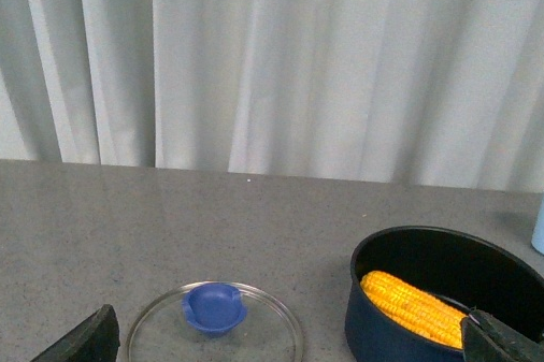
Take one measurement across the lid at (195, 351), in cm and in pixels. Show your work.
Physical size ≈ 16.5 cm
Edges: (126, 351), (302, 351)
Size in the image = 302 - 126 = 176 px
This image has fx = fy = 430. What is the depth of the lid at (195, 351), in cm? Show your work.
Distance = focal length × physical size / size in the image = 430 × 16.5 / 176 = 40.3 cm
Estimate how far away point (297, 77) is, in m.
0.665
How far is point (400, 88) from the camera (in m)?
0.643
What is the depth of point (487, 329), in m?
0.090
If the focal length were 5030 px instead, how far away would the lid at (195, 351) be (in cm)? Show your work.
Distance = focal length × physical size / size in the image = 5030 × 16.5 / 176 = 471.6 cm
